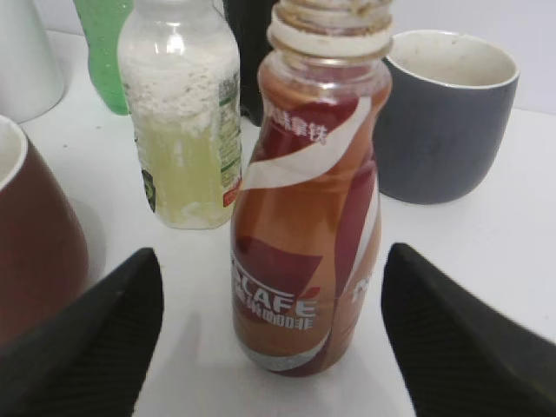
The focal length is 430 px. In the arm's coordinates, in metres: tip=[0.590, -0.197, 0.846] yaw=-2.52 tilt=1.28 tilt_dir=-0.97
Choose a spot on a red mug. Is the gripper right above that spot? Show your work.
Red mug: at (43, 247)
Where the gripper would land: (263, 410)
Error right in the image ≈ -0.089 m
Error up in the image ≈ 0.040 m
Image right, in the arm's axes = (cos(yaw), sin(yaw)) = (cos(-2.52), sin(-2.52)) = (-0.813, -0.582)
Image up, in the arm's axes = (-sin(yaw), cos(yaw)) = (0.582, -0.813)
Move = error right · image right + error up · image up = -0.089 · (-0.813, -0.582) + 0.040 · (0.582, -0.813) = (0.096, 0.019) m
New position = tip + move = (0.590, -0.197) + (0.096, 0.019) = (0.686, -0.178) m
Length of the move = √(0.096² + 0.019²) = 0.098 m
Lined up (within 0.02 m)? 0.098 ≥ 0.02, so no
